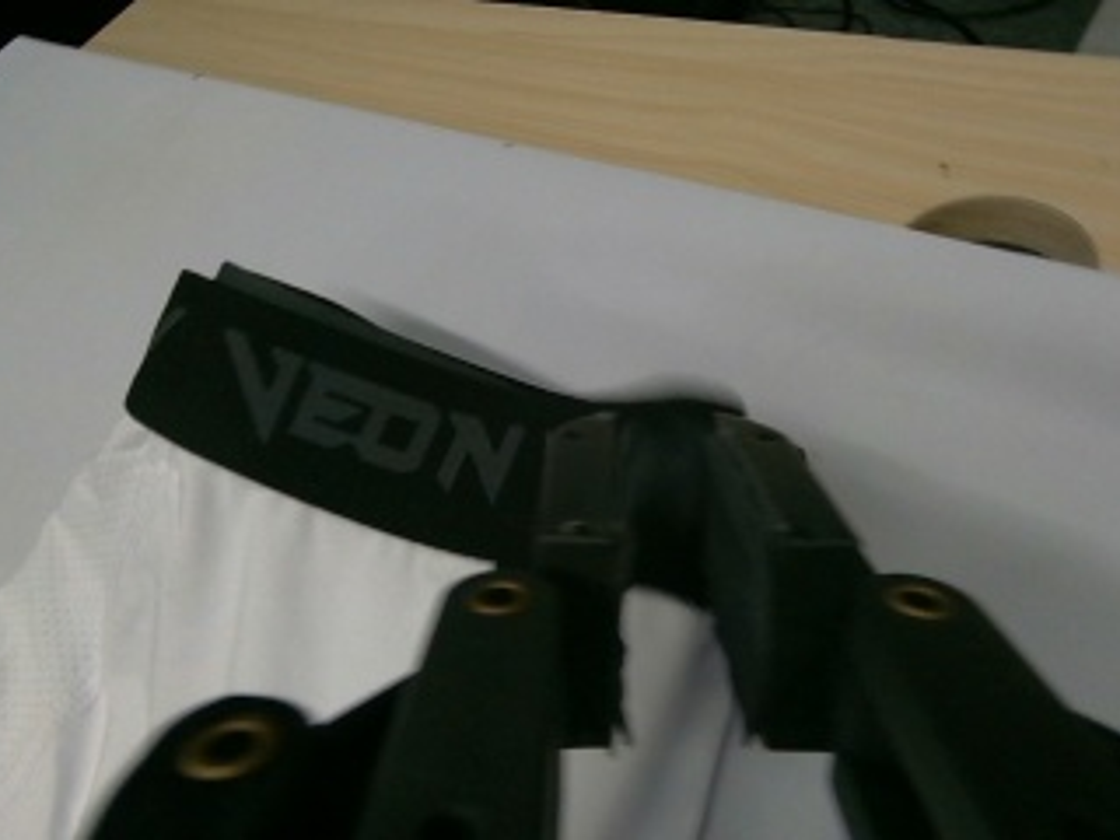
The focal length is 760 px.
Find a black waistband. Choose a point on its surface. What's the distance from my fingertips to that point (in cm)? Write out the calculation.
Where the fingertips would meet: pixel (647, 464), depth ≈ 11.2 cm
Black waistband: pixel (355, 418), depth ≈ 16.2 cm
Ahead = object depth - fingertip depth = 16.2 - 11.2 = 5.0 cm
Right of the fingertips ≈ -5.8 cm
Down from the fingertips ≈ -0.7 cm
Distance = √(ahead² + right² + down²) = √(5.0² + (-5.8)² + (-0.7)²) = 7.7 cm
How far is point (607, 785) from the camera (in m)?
0.136
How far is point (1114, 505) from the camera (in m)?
0.134
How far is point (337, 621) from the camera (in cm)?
16.9
